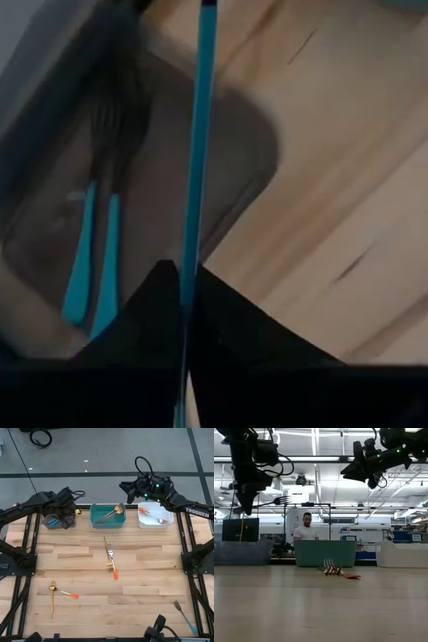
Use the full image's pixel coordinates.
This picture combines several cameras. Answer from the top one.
distance camera to the spot at (260, 123) - 25.9 cm
the spot at (34, 317)–the spot at (230, 248) distance - 15.0 cm
3D dist the spot at (119, 150) to the spot at (41, 148) - 5.5 cm
